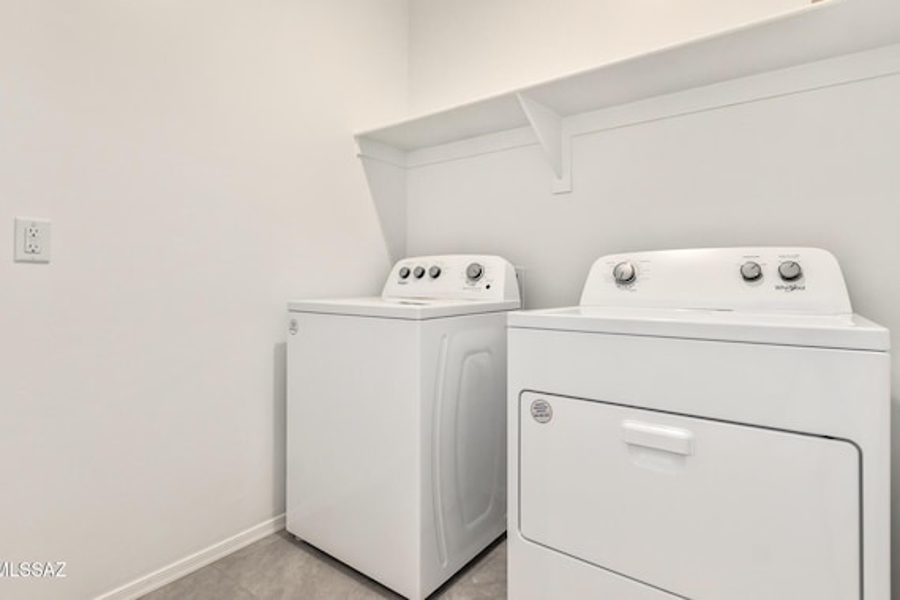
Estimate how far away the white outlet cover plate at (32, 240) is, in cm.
116.5
